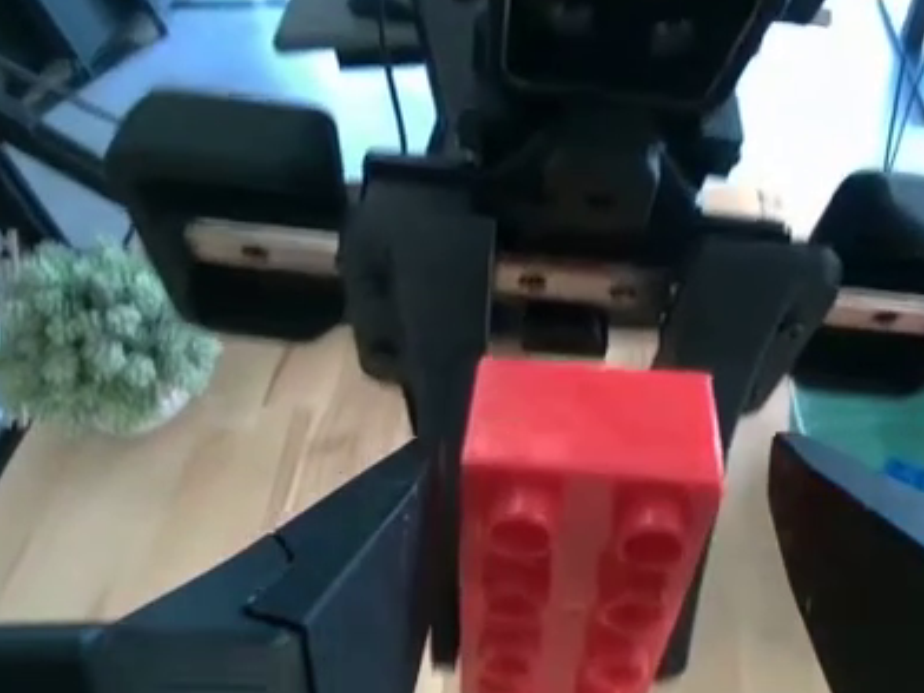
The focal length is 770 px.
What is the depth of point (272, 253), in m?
0.16
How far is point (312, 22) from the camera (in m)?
0.86
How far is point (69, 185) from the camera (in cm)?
56.5
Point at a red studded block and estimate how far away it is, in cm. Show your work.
Position in the image: (590, 449)
Edge pixels: (460, 539), (700, 546)
Span in pixels = √((700 − 460)² + (546 − 539)²) = 240 px
True span ≈ 2.9 cm
Depth = focal length × true span ÷ span in pixels = 770 × 2.9 ÷ 240 = 9.3 cm
